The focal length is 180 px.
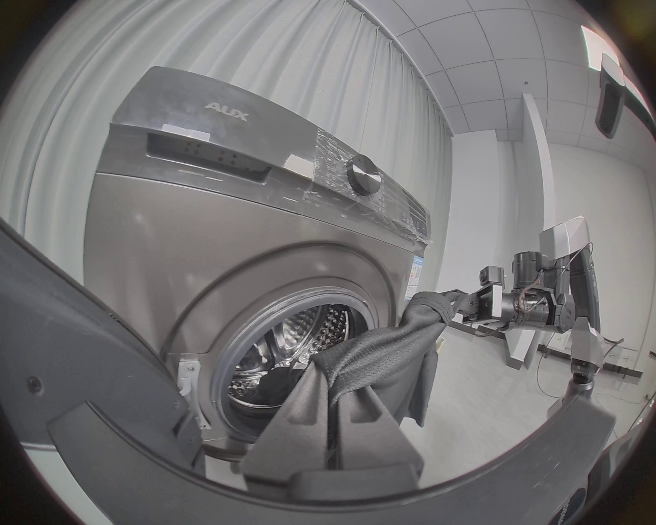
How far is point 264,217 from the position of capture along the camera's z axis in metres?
0.18

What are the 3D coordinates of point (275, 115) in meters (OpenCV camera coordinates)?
(-0.059, -0.165, 0.160)

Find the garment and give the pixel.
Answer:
(383,349)

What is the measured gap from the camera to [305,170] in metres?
0.19

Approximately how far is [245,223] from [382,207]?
0.22m

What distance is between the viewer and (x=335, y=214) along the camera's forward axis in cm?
23.0

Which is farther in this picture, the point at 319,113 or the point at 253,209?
the point at 319,113

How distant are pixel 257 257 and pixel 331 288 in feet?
0.40

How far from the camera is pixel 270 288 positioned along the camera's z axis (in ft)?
0.68

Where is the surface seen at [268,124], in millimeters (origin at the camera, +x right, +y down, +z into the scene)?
(-63, -148, 156)

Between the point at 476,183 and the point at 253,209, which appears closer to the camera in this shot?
the point at 253,209

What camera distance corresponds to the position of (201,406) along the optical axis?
0.16 meters

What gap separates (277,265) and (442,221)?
2.47 metres

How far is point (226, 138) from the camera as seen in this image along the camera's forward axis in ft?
0.42

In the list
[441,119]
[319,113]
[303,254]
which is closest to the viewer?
[303,254]

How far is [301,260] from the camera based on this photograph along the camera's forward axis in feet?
0.74

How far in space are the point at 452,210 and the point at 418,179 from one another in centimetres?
113.8

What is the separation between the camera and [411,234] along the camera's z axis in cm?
36.7
